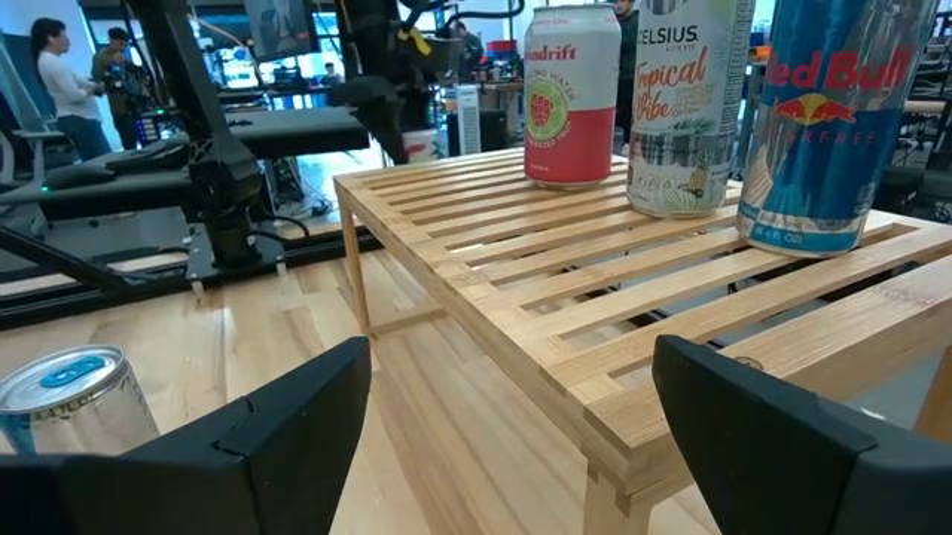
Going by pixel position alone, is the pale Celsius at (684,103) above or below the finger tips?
Above

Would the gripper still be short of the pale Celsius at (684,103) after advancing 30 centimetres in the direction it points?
No

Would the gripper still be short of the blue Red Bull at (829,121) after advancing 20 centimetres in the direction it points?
No

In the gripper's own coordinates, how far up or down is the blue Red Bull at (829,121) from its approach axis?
4.5 centimetres up

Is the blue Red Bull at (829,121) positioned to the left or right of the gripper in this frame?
Right

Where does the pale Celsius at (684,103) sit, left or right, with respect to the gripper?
Right

